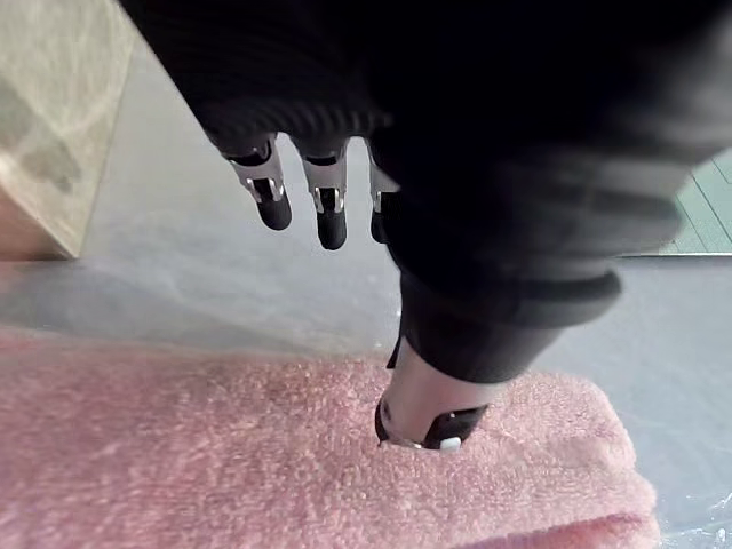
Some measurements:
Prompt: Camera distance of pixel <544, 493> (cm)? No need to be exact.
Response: 15 cm

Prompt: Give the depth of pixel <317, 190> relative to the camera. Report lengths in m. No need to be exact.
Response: 0.16 m

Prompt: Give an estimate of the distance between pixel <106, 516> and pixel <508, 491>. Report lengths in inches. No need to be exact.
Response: 6 in

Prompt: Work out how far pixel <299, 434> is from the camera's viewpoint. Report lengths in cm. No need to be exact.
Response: 15 cm

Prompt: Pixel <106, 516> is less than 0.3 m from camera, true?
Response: yep

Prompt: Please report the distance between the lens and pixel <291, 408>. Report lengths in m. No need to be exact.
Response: 0.15 m

